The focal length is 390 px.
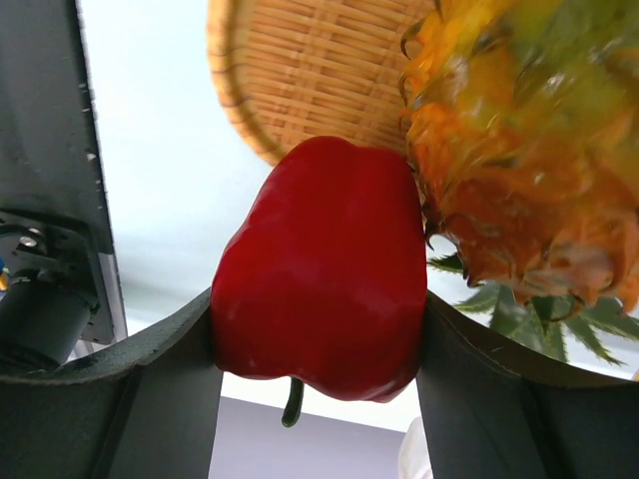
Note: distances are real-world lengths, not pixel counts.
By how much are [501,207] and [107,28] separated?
17.7cm

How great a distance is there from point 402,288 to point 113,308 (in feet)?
1.130

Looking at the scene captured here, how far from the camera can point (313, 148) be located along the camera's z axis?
13.0 centimetres

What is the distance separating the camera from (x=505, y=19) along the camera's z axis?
3.23 inches

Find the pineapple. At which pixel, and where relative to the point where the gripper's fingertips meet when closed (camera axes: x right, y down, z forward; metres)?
(509,149), offset (0.042, -0.037, -0.064)

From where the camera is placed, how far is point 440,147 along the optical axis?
0.336 feet

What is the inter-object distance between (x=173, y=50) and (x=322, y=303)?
13.9 cm

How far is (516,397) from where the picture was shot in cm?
6.1

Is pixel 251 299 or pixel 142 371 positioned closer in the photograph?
pixel 142 371

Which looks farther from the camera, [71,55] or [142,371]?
[71,55]

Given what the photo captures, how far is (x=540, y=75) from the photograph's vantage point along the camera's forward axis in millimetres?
79

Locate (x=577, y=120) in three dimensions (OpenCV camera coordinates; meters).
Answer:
(0.050, -0.024, 0.076)

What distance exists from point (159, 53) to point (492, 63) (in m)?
0.149

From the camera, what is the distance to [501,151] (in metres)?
0.087

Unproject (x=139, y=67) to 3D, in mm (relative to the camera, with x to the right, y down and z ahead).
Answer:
(-86, -81, 180)

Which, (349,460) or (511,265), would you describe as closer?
(511,265)

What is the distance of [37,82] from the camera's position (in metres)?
0.189

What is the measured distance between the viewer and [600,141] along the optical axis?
0.247 feet
